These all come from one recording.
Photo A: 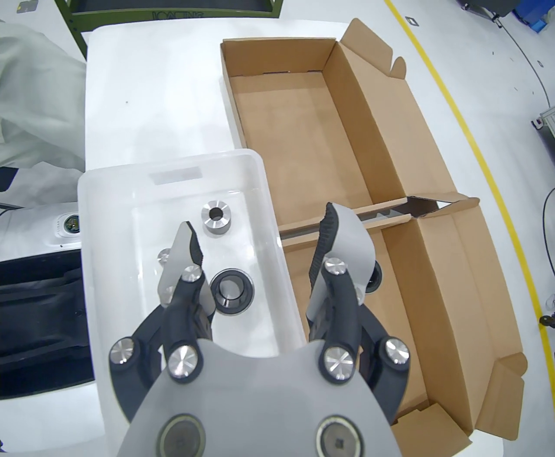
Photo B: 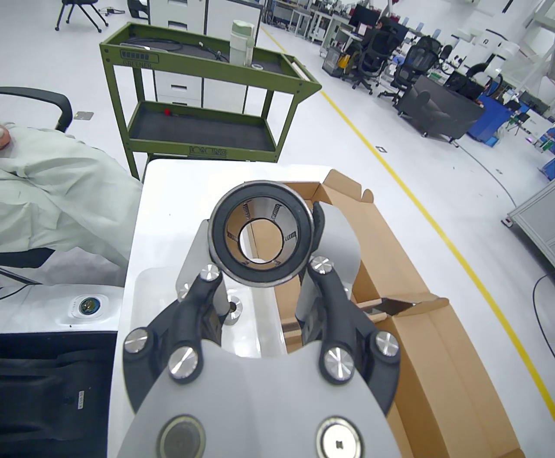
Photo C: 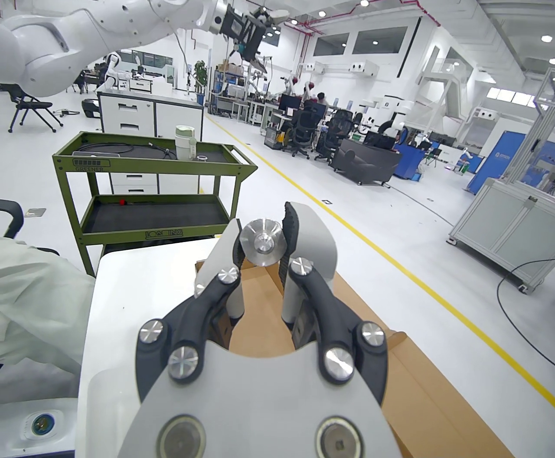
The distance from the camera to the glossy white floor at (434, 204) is 3930 millimetres.
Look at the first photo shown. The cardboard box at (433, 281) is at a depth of 284 millimetres.
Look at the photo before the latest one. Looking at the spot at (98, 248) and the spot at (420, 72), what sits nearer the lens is the spot at (98, 248).
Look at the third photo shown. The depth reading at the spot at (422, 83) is 5327 millimetres.
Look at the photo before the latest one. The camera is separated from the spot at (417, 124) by 3456 millimetres.
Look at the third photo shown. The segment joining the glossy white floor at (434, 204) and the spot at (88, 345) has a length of 5076 millimetres.
